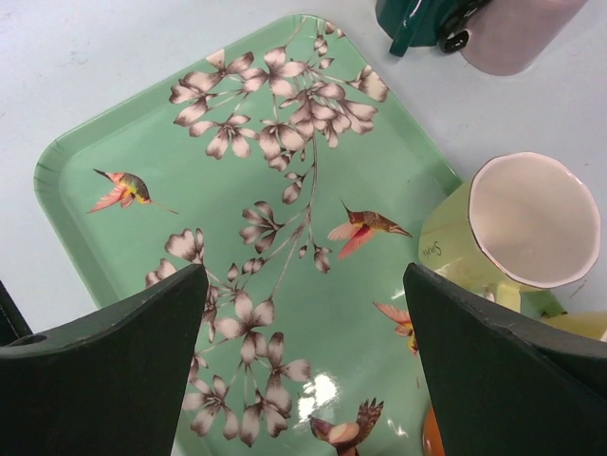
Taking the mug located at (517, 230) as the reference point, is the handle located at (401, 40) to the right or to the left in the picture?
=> left
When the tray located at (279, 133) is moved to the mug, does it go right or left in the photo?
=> right
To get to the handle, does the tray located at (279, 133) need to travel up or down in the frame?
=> up
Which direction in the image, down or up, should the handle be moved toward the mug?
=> down
